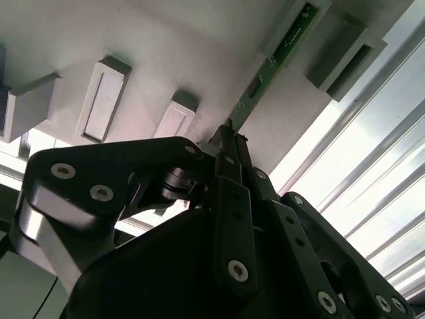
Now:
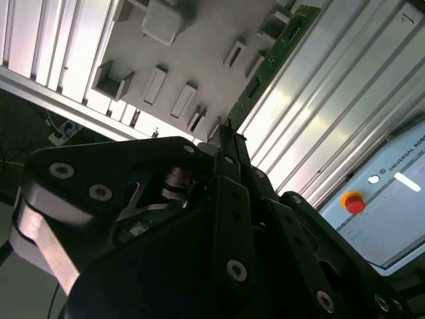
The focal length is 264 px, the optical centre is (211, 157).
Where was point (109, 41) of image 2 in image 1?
out of view
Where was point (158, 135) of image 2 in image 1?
hidden
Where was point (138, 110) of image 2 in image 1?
hidden
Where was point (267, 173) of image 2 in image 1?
hidden
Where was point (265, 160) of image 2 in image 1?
hidden
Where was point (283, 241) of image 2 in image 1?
on the gripper
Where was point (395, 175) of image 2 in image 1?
out of view
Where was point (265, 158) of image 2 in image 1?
hidden
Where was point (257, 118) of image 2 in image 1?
[317, 165]
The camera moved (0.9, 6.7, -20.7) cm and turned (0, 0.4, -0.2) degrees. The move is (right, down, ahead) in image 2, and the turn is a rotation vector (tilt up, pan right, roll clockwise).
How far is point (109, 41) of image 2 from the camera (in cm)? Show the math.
Match in image 1: out of view, so can't triangulate
Depth by eye ~ 35.4 cm
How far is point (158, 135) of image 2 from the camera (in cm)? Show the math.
Match in image 1: hidden, so can't triangulate
Depth by eye ~ 43.5 cm
